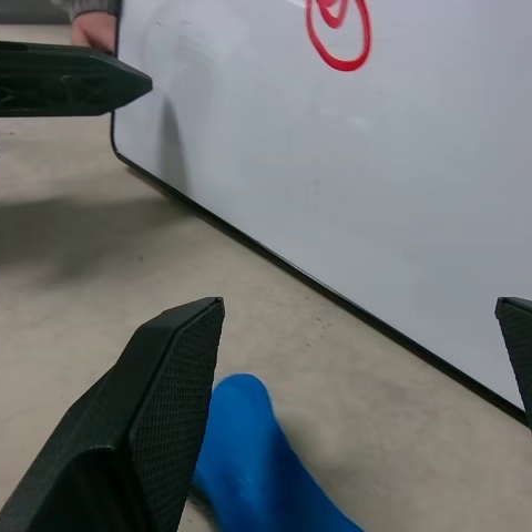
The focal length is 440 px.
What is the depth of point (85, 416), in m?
0.060
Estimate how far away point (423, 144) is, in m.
0.163
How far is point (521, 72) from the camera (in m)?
0.139
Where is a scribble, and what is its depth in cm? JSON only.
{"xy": [341, 33], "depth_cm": 16.9}
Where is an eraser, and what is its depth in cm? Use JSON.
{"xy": [255, 454], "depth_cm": 12.5}
